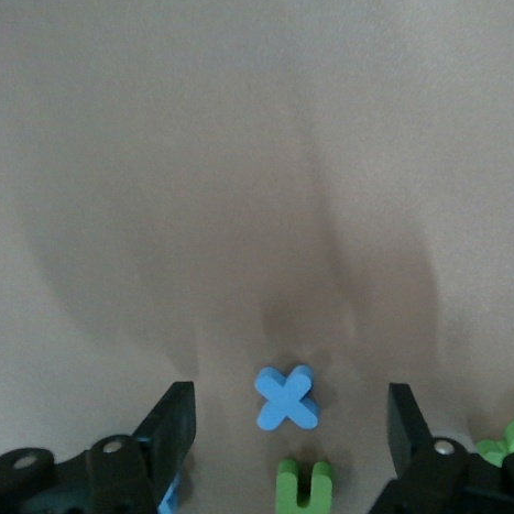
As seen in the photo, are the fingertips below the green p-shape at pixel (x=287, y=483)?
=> No.
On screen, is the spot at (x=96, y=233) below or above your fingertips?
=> Above.
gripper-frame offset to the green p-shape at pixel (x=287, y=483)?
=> 0.2 centimetres left; 3.3 centimetres down; 0.7 centimetres forward.
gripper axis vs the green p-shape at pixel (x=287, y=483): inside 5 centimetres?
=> Yes.
